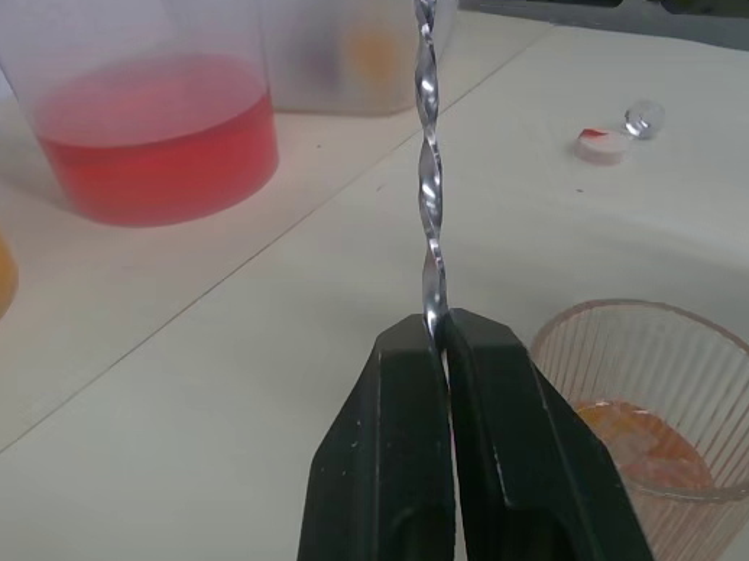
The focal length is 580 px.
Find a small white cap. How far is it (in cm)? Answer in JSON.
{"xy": [600, 148], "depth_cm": 41.7}
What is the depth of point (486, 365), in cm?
7.2
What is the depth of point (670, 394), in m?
0.196
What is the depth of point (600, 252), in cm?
34.5
